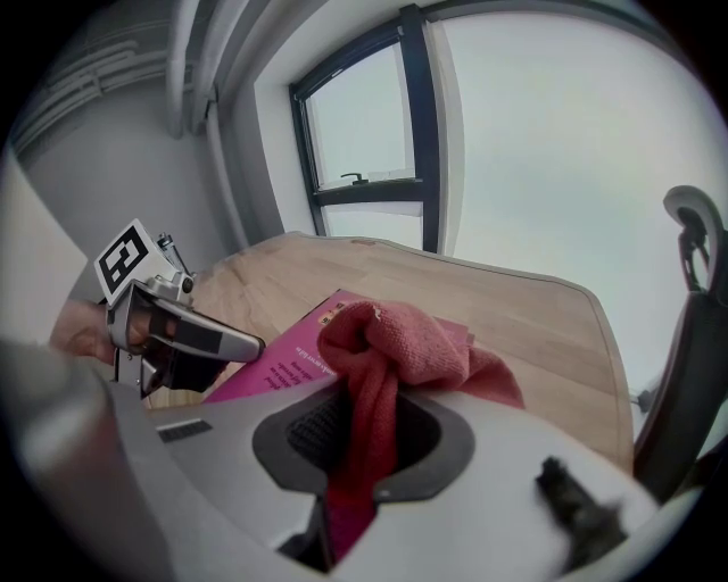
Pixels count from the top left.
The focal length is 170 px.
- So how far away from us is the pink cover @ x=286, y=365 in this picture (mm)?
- 133 mm
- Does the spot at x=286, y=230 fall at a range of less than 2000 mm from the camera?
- yes
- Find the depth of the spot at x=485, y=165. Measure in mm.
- 518 mm
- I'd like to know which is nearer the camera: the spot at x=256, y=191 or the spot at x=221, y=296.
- the spot at x=221, y=296
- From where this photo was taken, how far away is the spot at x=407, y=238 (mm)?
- 926 mm
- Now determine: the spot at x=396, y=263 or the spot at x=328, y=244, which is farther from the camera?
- the spot at x=328, y=244
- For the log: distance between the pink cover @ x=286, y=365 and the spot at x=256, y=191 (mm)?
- 1558 mm
